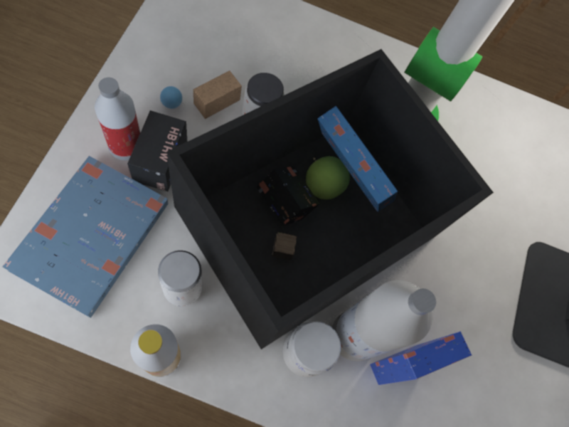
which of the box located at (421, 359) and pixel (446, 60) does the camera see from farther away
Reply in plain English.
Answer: Pixel (446, 60) is further.
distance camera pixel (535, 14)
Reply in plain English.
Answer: About 101 inches from the camera.
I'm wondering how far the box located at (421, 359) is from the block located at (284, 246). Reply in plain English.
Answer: Roughly 12 inches in a straight line.
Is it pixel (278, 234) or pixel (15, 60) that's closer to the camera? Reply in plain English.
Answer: Should be pixel (278, 234).
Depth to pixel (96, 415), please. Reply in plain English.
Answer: Its depth is about 65 inches.
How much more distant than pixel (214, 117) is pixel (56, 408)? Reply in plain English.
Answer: 24 inches, approximately.
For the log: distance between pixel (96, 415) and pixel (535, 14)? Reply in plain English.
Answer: Roughly 102 inches in a straight line.
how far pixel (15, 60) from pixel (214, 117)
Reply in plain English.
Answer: roughly 57 inches
